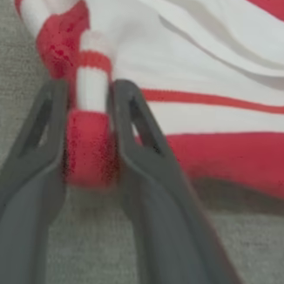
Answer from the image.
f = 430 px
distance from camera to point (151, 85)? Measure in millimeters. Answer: ~132 millimeters
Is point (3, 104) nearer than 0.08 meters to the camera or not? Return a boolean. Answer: false
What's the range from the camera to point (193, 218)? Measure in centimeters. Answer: ~7.0 centimeters
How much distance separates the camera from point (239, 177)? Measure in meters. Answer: ~0.138 meters
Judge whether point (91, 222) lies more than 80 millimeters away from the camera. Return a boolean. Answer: true
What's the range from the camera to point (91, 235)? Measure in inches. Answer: ~5.2 inches
